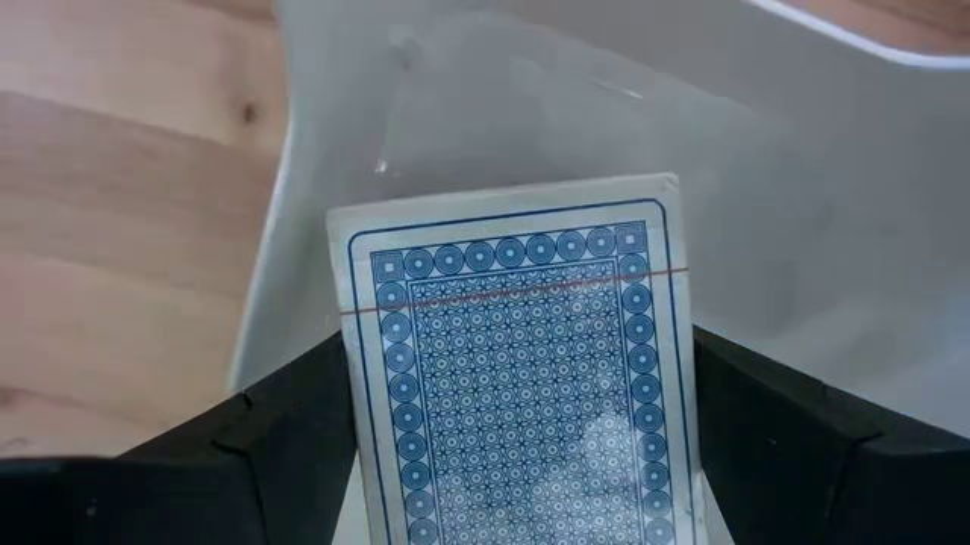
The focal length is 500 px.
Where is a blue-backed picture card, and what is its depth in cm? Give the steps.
Pixel: (513, 286)
Opposite edges: (353, 386), (691, 358)
Apparent span = √((691 - 353)² + (386 - 358)²) = 339 px
Physical span ≈ 6.2 cm
Distance = focal length · physical span / apparent span = 500 · 6.2 / 339 = 9.1 cm
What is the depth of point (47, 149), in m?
0.131
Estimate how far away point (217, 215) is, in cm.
13.7
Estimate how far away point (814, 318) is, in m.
0.143
